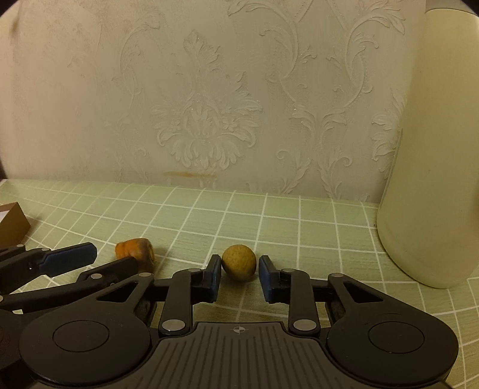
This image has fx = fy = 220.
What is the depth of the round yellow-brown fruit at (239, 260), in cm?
14.9
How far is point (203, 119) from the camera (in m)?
0.247
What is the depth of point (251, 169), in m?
0.274
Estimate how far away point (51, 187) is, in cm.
31.1
